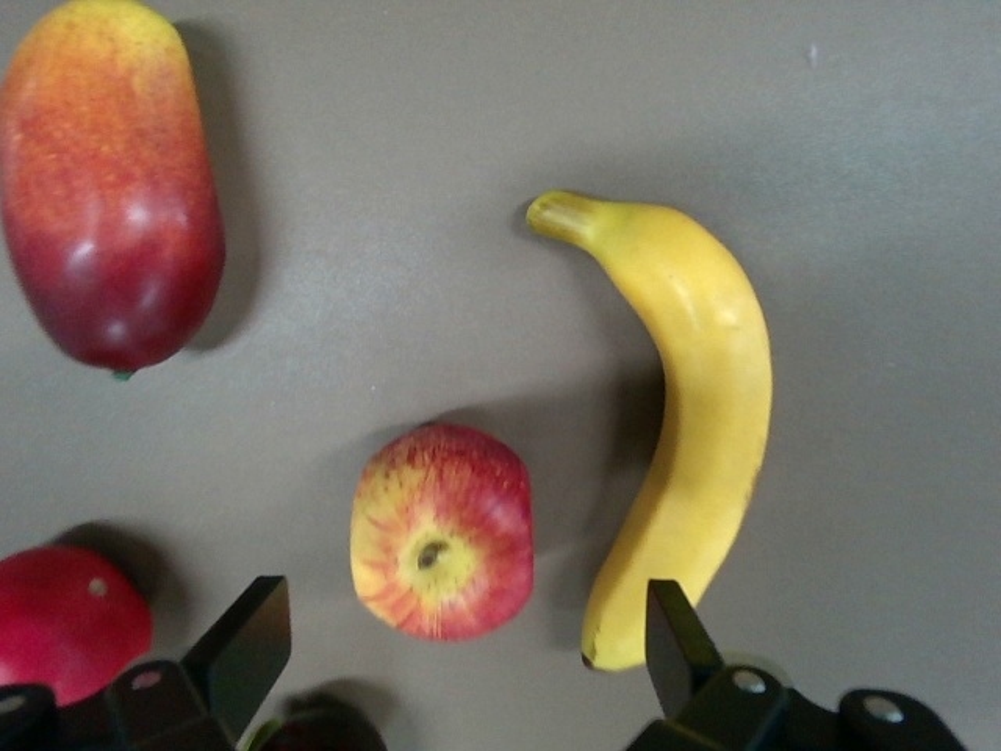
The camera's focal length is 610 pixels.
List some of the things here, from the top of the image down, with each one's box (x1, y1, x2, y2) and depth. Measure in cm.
red yellow apple: [0, 0, 224, 371]; 18.6 cm
yellow banana: [527, 191, 773, 670]; 20.6 cm
red yellow apple: [350, 424, 533, 640]; 20.0 cm
red yellow apple: [0, 544, 152, 704]; 22.0 cm

